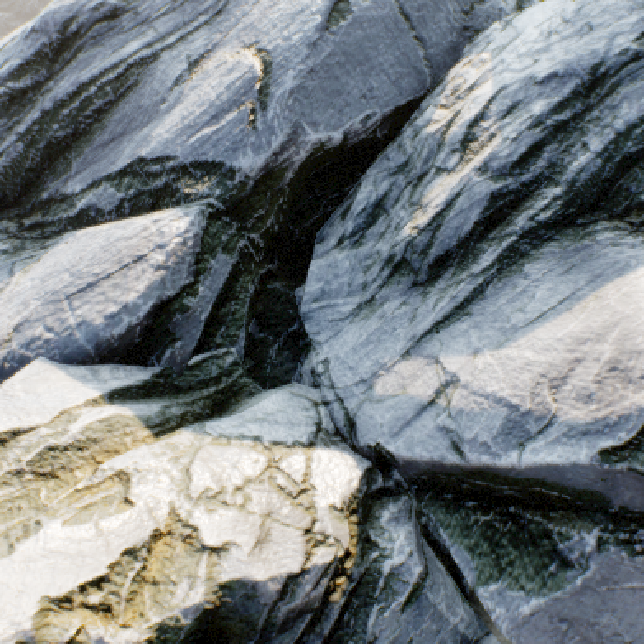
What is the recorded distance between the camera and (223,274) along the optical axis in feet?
20.5

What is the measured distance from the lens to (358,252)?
21.9 ft

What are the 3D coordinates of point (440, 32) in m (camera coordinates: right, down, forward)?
(1.71, -4.23, 7.33)

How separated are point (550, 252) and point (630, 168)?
1.12 meters

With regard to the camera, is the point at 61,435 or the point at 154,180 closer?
the point at 61,435

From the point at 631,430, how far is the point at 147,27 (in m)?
9.80

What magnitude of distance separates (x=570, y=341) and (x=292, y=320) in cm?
404

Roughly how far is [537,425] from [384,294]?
2538mm

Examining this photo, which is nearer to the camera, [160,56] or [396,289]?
[396,289]

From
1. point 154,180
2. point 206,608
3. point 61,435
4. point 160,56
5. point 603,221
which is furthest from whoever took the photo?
point 160,56

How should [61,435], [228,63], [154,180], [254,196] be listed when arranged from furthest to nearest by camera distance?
[228,63]
[154,180]
[254,196]
[61,435]

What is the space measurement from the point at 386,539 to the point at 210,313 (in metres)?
3.03

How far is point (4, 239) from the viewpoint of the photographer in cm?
878

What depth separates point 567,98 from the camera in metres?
5.32

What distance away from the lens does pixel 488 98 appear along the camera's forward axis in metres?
6.00

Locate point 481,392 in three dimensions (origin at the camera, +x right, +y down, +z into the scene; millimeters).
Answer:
(1269, 539, 4376)

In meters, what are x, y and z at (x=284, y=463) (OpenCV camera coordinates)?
(-0.35, 1.22, 4.80)

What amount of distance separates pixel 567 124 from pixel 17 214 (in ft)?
29.5

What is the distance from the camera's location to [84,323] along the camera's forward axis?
538cm

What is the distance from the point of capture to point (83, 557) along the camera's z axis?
11.9 feet

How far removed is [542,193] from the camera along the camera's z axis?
5158mm

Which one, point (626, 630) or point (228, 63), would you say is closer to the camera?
point (626, 630)

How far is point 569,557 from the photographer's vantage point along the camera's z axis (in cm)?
387
